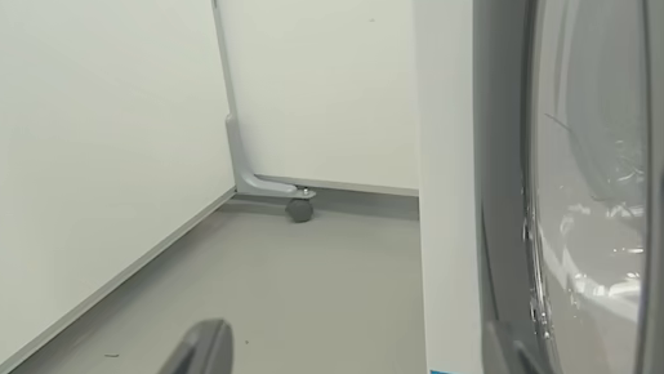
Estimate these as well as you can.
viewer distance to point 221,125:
1.30 meters
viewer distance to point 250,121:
1.33 meters
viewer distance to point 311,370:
0.83 meters
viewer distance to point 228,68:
1.30 meters
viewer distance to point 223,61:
1.29 meters
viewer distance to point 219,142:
1.31 meters
